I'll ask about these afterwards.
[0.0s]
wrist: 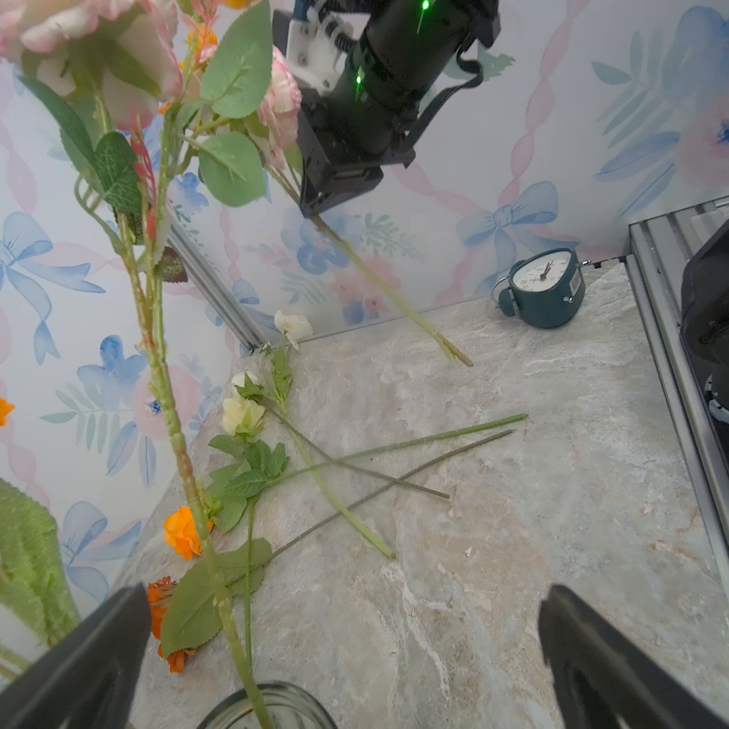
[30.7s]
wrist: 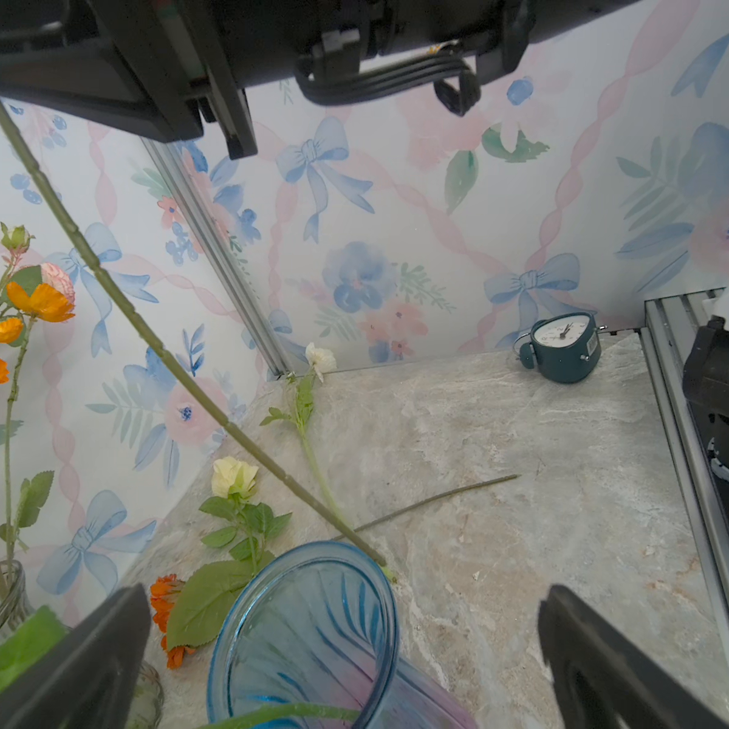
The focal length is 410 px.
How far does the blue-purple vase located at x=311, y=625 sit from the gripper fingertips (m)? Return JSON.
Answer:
{"answer_m": 0.167}
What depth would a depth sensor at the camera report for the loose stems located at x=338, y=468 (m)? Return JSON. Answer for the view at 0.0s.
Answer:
{"answer_m": 0.537}
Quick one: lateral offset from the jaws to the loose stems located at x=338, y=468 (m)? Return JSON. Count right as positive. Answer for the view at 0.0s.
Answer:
{"right_m": -0.008}
